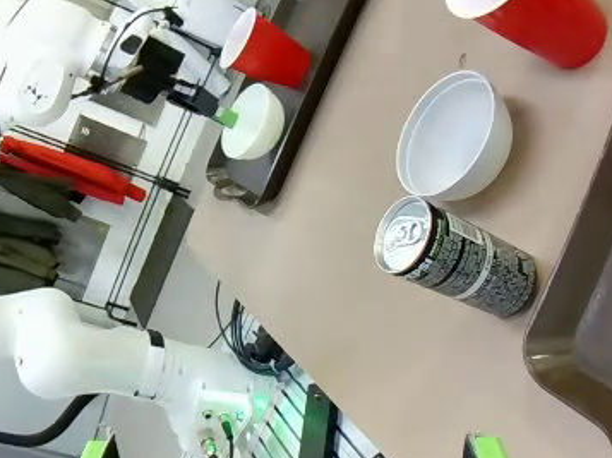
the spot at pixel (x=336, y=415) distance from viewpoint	80.7 centimetres.
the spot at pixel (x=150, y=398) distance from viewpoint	93.8 centimetres.
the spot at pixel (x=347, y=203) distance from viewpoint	68.4 centimetres.
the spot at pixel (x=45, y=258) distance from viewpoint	418.5 centimetres.
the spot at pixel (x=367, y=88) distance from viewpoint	73.7 centimetres.
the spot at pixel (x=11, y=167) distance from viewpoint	396.9 centimetres.
